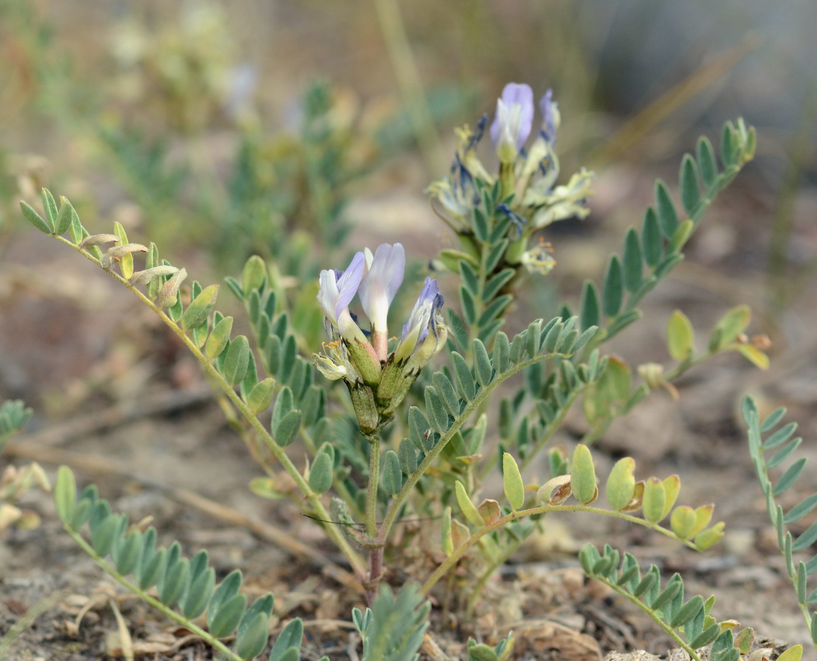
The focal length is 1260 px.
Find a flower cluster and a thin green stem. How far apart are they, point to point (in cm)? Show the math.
Flower cluster: at (373, 345), depth: about 20.7 cm
Thin green stem: at (246, 413), depth: about 21.2 cm
Gap in the image plane: about 2.4 cm
Depth gap = 21.2 - 20.7 = 0.5 cm
Straight-line distance = sqrt(gap in the image plane^2 + depth gap^2) = sqrt(2.4^2 + 0.5^2) = 2.5 cm
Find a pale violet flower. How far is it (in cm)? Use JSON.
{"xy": [381, 283], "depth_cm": 20.6}
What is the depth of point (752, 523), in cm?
28.7
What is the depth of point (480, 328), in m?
0.232
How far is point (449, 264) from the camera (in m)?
0.231
